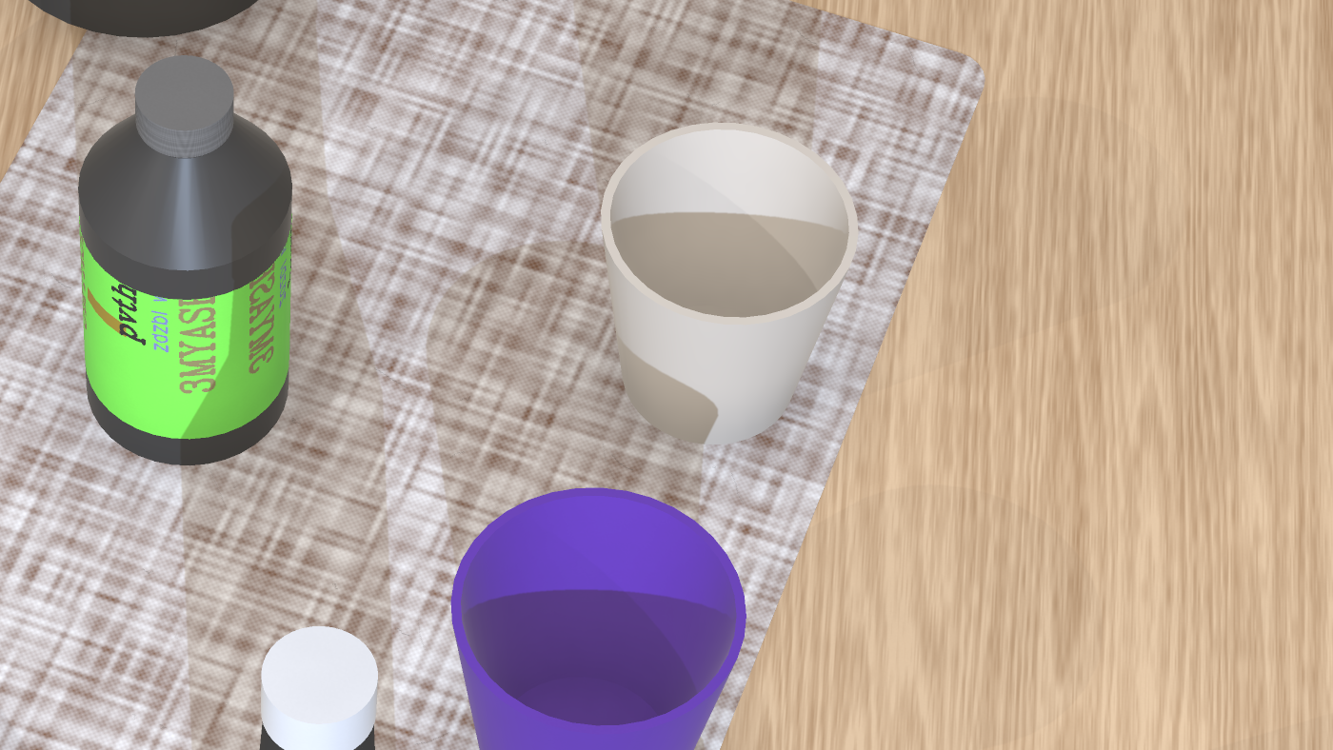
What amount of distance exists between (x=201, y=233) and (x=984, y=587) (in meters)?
0.28

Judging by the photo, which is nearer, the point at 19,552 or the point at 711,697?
the point at 711,697

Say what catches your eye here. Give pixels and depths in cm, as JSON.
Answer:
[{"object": "cup", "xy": [724, 258], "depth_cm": 153.9}]

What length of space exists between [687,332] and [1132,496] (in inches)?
6.68

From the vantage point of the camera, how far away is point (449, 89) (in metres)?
1.61

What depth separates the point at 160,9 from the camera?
1.60 m

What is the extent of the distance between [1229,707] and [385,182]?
0.34 metres

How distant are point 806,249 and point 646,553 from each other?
14.6 cm

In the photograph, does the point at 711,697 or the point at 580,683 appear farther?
the point at 580,683

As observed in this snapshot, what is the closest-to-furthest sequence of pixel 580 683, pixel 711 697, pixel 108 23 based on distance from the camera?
pixel 711 697, pixel 580 683, pixel 108 23

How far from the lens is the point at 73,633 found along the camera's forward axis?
1.46m

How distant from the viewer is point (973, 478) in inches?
60.07

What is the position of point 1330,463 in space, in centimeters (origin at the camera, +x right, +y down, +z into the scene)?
(22.2, 2.9, 154.1)

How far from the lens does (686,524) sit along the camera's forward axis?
140.1cm

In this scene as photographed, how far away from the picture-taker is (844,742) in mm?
1460

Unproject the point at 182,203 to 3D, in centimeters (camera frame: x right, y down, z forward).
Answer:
(-14.8, -5.3, 141.4)

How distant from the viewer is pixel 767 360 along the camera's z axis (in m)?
1.48

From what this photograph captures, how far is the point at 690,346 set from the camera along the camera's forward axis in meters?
1.47
